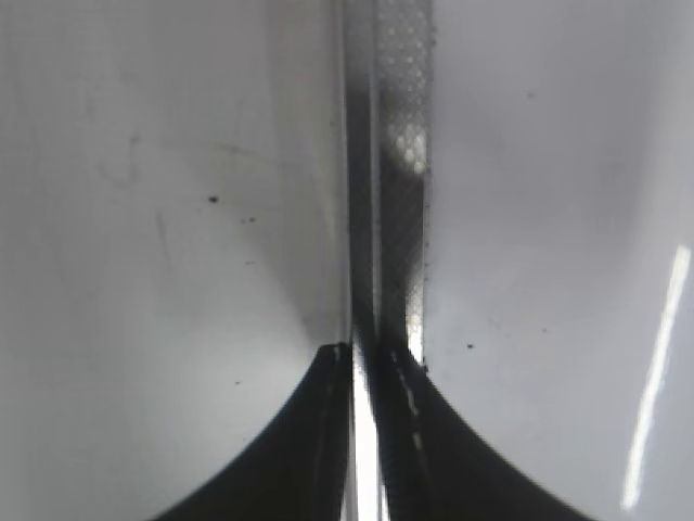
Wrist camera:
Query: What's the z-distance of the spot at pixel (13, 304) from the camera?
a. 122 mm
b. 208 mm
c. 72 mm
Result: a
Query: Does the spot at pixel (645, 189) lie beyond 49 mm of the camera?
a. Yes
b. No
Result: a
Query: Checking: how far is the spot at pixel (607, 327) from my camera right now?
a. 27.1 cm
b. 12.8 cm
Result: b
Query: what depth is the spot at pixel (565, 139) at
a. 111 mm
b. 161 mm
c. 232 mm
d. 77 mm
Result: a
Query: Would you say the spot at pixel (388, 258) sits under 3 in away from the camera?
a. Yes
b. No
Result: b
